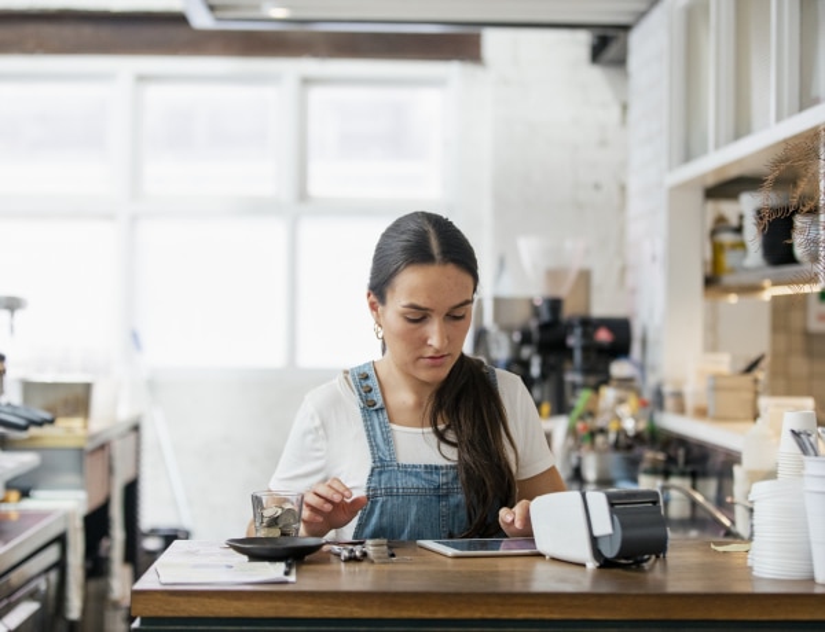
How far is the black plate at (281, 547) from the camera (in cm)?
210.5
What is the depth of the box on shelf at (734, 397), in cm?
446.1
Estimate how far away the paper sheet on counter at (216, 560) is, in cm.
203.9
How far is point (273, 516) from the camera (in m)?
2.230
